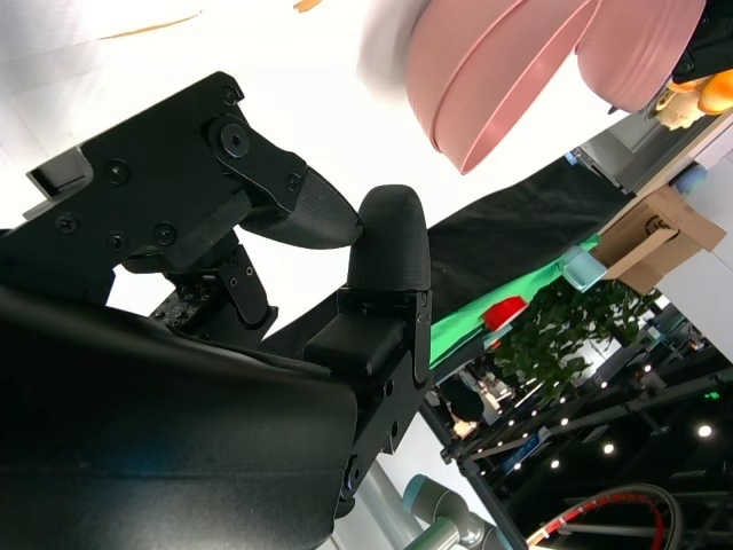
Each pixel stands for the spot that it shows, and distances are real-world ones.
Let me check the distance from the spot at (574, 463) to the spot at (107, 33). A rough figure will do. 519 cm
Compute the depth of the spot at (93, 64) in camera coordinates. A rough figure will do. 18 cm
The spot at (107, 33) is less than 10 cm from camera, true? nope
